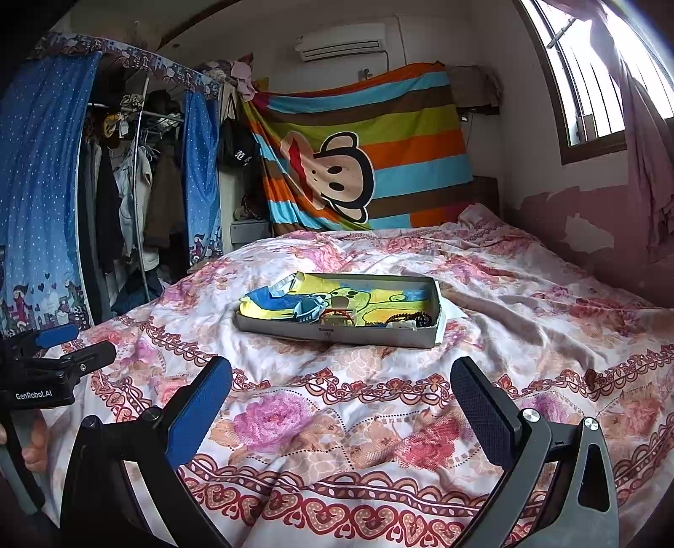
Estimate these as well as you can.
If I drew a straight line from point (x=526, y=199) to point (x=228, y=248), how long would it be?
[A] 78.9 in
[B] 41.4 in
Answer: A
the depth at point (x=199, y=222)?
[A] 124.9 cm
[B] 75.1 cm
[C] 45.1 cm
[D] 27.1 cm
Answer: A
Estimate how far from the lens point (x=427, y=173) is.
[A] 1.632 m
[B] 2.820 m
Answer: A
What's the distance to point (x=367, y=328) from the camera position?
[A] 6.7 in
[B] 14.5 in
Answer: B
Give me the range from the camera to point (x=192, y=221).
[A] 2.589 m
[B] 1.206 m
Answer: B
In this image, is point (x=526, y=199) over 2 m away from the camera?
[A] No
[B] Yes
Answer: A
